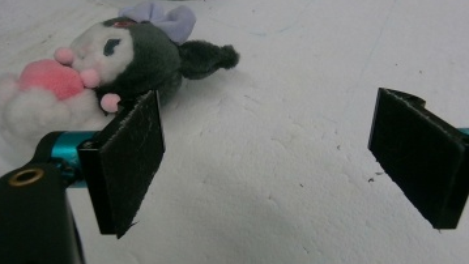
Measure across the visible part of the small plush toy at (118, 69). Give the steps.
Physical size ~ 11.0 cm
Opposite edges: (1, 133), (191, 30)
Size in pixels = sqrt((191 - 1)**2 + (133 - 30)**2) = 216 px
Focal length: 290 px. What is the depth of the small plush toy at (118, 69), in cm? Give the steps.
Distance from the camera = focal length * physical size / size in pixels = 290 * 11.0 / 216 = 14.8 cm
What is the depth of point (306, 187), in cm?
16.2
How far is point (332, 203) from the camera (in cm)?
15.7
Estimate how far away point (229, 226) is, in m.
0.147
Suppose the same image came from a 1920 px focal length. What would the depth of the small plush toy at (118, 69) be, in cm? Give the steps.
Distance from the camera = focal length * physical size / size in pixels = 1920 * 11.0 / 216 = 97.8 cm
